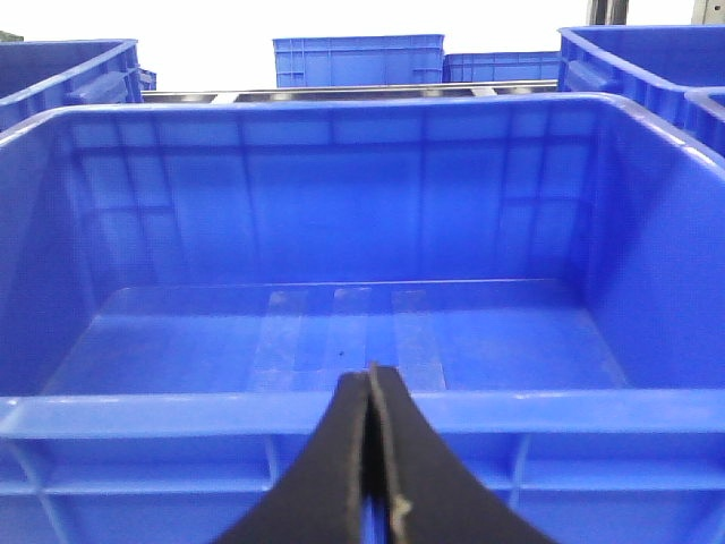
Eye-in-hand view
The distance between the lens and the box at [297, 414] is 145 mm.
By my estimate, the spot at [11, 472] is 161 mm from the camera.
A string stretched from the box at [297, 414] to the spot at [500, 364] would measure 267 mm.
Seen from the camera, the spot at [272, 307] lies at a depth of 449 mm.
Of the two, the spot at [220, 147] and the spot at [344, 50], the one nearest the camera is the spot at [220, 147].
Comparing how far the spot at [500, 364] and the spot at [244, 257] are from the camera, the farther is the spot at [244, 257].
From the lens, the spot at [165, 297] is about 466 mm away.
The actual distance between the spot at [11, 472] and the spot at [272, 307] is close to 290 mm.
